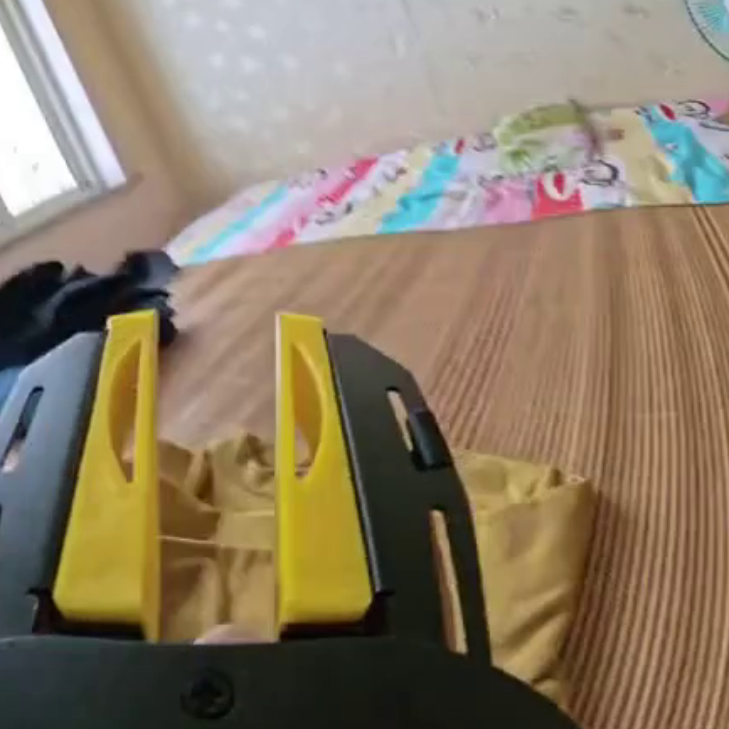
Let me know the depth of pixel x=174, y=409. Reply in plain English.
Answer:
Approximately 2.5 feet.
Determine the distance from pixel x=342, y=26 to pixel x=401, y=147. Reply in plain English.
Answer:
roughly 1.9 feet
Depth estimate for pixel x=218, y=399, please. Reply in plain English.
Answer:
Somewhere near 2.5 feet.
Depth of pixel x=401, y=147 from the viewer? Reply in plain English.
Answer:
6.6 feet or so.
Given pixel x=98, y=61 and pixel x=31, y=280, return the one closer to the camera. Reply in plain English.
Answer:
Pixel x=31, y=280 is closest.
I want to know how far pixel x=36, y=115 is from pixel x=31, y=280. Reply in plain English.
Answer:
roughly 6.3 feet
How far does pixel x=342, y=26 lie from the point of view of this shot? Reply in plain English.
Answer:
It's about 5.7 feet away.
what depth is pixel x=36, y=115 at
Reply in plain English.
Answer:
6.5 feet from the camera.
